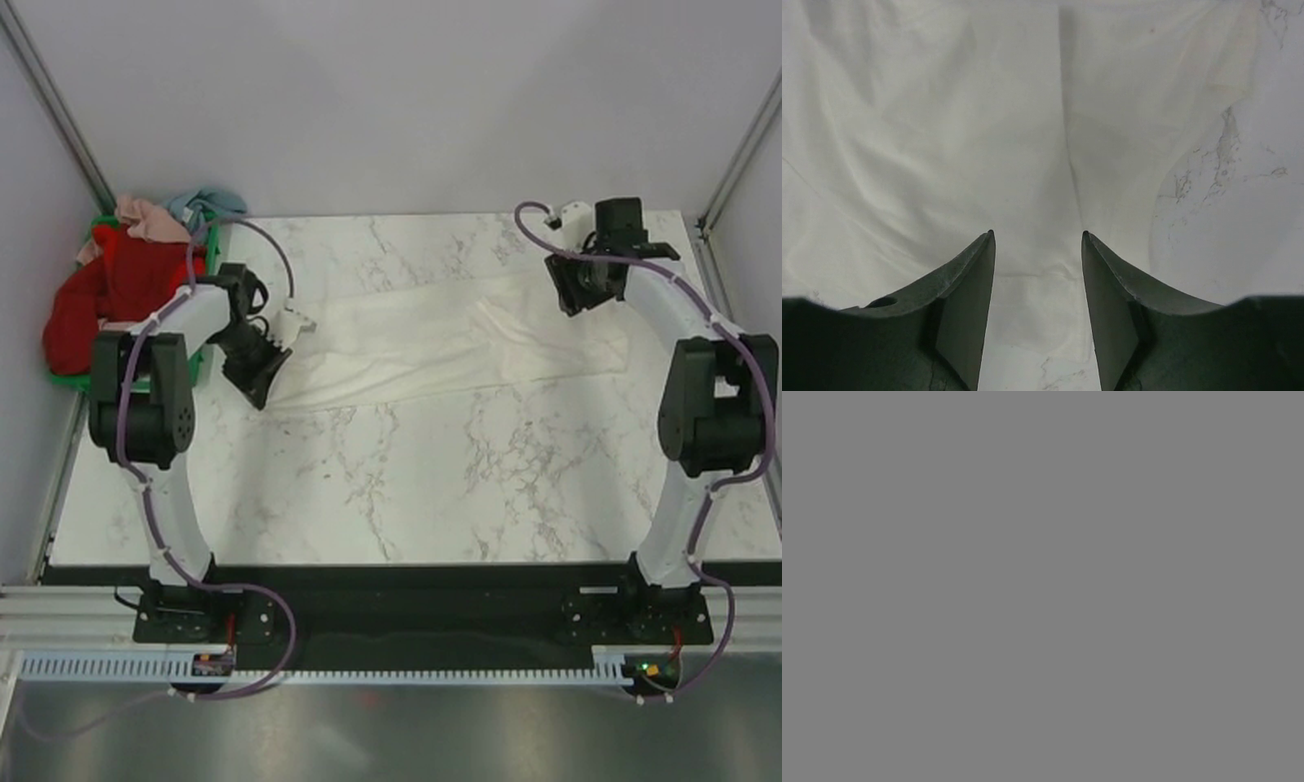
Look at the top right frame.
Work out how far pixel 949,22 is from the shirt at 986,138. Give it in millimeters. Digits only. 68
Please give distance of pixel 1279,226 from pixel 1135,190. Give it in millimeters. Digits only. 121
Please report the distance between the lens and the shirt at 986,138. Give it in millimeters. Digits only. 200
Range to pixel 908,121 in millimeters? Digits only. 192
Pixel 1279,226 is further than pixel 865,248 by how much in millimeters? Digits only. 31
